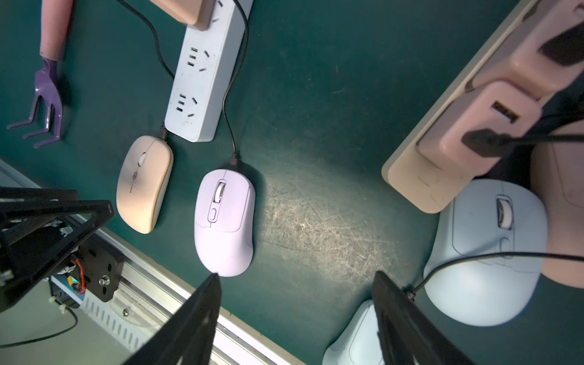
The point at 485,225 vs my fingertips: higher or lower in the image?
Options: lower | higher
higher
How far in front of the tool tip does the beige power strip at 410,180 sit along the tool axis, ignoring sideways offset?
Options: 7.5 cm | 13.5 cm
7.5 cm
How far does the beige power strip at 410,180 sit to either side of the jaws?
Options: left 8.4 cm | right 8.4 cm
right 8.4 cm
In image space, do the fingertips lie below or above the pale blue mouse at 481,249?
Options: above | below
below
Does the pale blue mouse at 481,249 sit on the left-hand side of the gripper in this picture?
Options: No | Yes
No
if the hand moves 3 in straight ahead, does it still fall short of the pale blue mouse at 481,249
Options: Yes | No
No
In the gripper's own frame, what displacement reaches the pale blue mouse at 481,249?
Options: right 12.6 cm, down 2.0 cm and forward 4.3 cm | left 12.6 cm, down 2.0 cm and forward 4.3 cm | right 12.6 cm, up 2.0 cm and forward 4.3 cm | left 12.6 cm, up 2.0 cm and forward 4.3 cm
right 12.6 cm, down 2.0 cm and forward 4.3 cm
